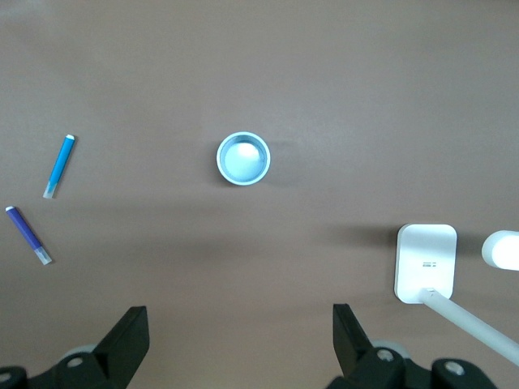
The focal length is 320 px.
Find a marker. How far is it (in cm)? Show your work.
Position in the image: (17, 218)
Edges: (9, 207), (48, 263)
Apparent size = sqrt((48 - 9)**2 + (263 - 207)**2) = 68 px
Real size ~ 13.2 cm
Depth = focal length * real size / apparent size = 320 * 13.2 / 68 = 62.1 cm
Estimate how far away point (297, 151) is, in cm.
62.8
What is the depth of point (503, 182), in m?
0.65
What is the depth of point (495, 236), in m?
0.32
